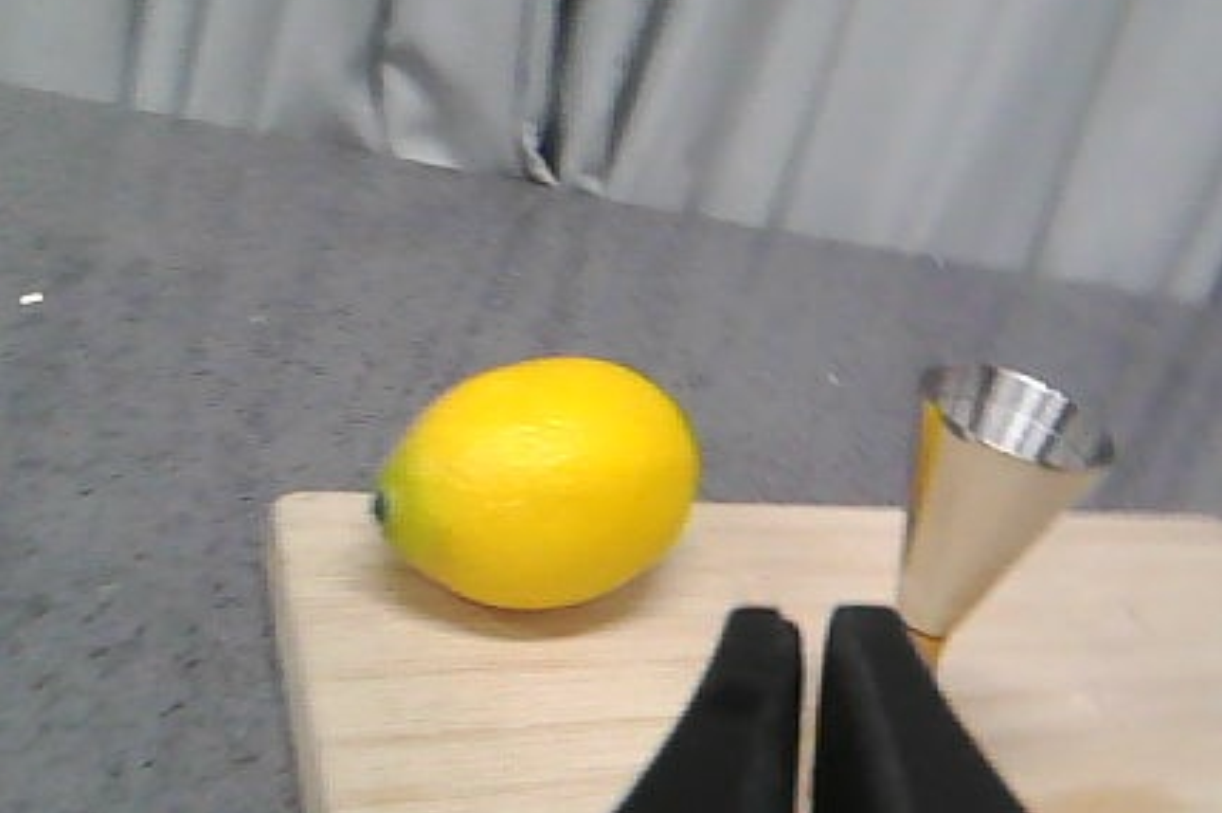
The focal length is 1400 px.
Does a push to the right in the image carry the jigger toward or away from the lemon? -> away from
If a caption for this image read 'the jigger is on the right, the lemon is on the left', would the caption contain an error? -> no
